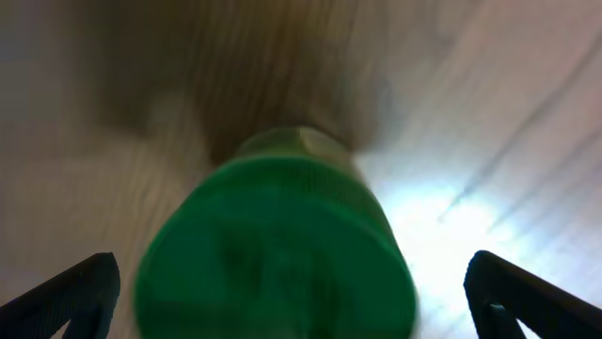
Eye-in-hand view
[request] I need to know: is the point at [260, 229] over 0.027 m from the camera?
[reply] Yes.
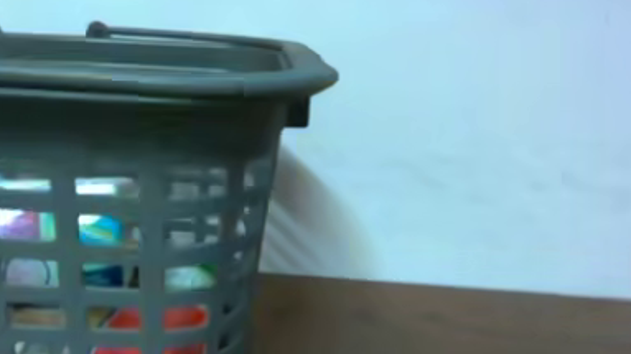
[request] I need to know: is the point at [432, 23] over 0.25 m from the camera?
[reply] Yes.
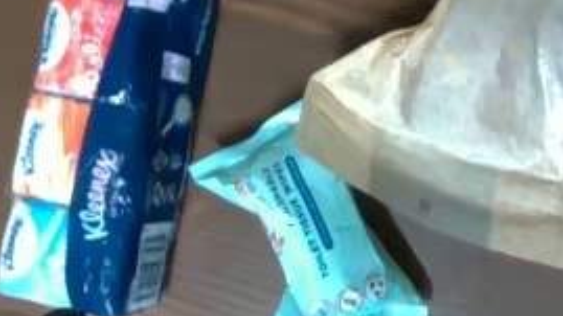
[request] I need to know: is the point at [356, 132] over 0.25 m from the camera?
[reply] Yes.
